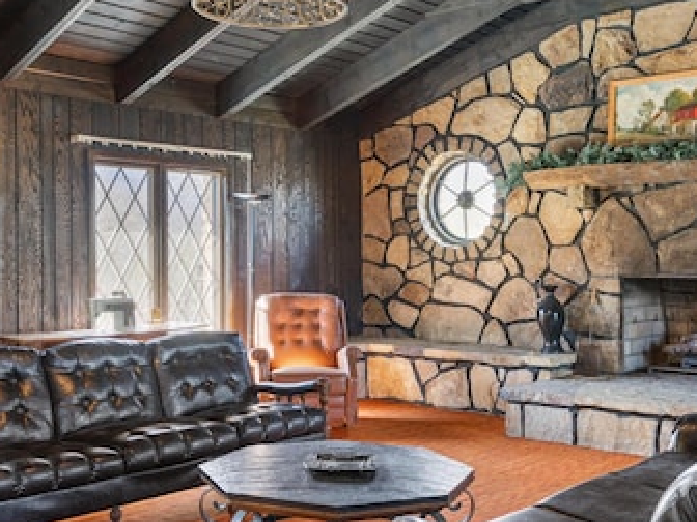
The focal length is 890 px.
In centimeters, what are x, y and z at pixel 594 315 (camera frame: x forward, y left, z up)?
(694, -192, -43)

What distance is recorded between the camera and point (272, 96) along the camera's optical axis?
7718mm

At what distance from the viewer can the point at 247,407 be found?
4.89 m

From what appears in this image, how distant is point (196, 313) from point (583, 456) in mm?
3268

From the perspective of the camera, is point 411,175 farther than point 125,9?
Yes

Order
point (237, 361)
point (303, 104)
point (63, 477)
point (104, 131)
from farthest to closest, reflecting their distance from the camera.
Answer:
1. point (303, 104)
2. point (104, 131)
3. point (237, 361)
4. point (63, 477)

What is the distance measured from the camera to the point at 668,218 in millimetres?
6565

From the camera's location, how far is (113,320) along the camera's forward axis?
633 centimetres

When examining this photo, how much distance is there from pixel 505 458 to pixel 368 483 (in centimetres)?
249

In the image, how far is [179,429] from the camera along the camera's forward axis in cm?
426

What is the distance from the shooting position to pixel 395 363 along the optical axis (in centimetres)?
764

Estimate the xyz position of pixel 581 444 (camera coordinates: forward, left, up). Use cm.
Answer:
(592, -156, -122)

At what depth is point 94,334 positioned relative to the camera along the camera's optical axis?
239 inches

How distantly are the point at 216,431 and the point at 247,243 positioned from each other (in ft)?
10.6

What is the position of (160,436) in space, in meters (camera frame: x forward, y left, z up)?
(4.15, 0.87, -0.81)

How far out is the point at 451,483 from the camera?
10.8 feet

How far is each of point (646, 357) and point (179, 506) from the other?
162 inches

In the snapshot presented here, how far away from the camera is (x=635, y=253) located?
673 centimetres

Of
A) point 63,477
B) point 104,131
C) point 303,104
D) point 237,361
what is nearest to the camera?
point 63,477

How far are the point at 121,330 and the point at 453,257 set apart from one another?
3014 mm

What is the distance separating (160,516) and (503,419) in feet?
10.6

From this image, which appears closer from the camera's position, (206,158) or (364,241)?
(206,158)

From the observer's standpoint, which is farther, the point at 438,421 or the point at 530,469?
the point at 438,421
